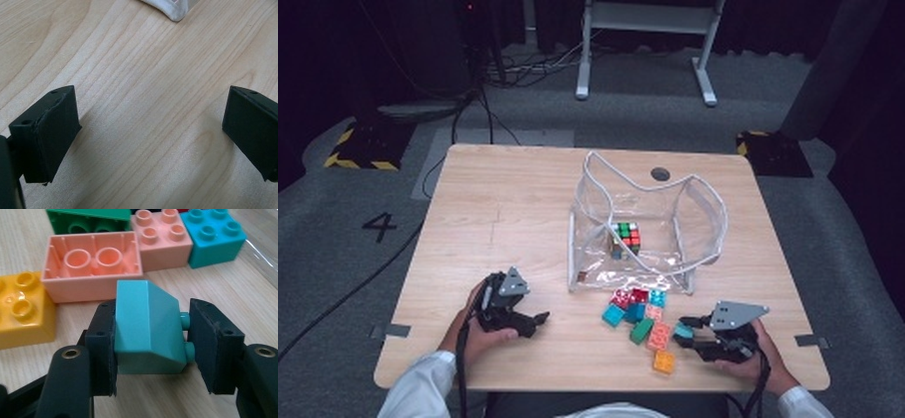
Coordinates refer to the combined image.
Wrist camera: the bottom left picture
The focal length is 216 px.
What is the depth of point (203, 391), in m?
0.099
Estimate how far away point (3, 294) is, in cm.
10.2
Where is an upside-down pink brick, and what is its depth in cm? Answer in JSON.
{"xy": [91, 265], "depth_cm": 11.2}
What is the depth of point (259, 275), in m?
0.135
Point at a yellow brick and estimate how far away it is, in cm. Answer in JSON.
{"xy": [11, 310], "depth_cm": 9.4}
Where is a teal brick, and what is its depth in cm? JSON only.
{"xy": [147, 326], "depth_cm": 7.4}
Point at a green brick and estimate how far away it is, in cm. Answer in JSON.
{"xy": [88, 213], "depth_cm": 11.6}
